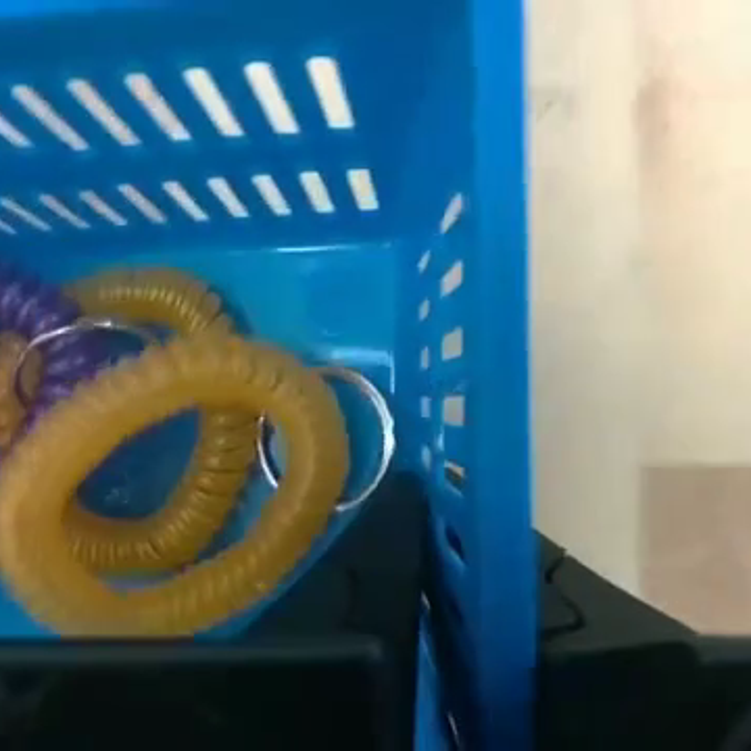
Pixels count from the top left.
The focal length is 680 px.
the yellow coil at (215, 372) width, estimated: 2 in
lens-to-yellow coil at (215, 372) distance: 4 in
